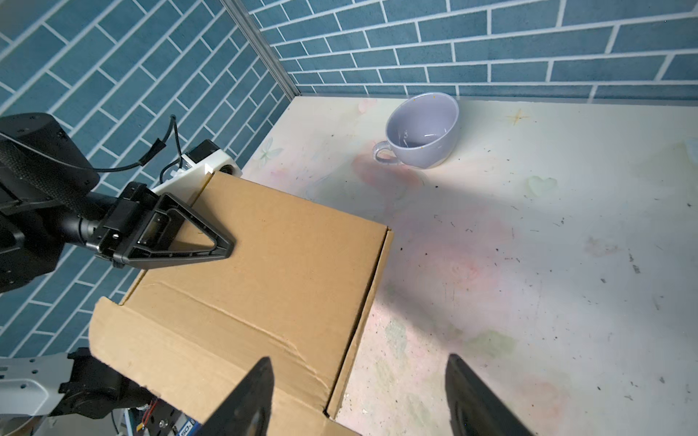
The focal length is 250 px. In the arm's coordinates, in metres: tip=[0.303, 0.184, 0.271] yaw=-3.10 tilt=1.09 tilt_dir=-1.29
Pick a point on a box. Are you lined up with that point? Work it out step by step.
Box: at (280, 302)
Spot straight below the gripper: (442, 388)
Gap right in the image ≈ -0.093 m
Gap up in the image ≈ 0.053 m
Image right, in the arm's axes = (cos(yaw), sin(yaw)) = (cos(-3.10), sin(-3.10)) = (-0.999, -0.042)
Image up, in the arm's axes = (-sin(yaw), cos(yaw)) = (0.042, -0.999)
Move = gap right × image right + gap up × image up = -0.093 × (-0.999, -0.042) + 0.053 × (0.042, -0.999) = (0.095, -0.049) m
Goal = tip + move = (0.303, 0.184) + (0.095, -0.049) = (0.398, 0.135) m
Length of the move = √(0.095² + (-0.049)²) = 0.107 m
Lined up (within 0.02 m)? 0.107 ≥ 0.02, so no
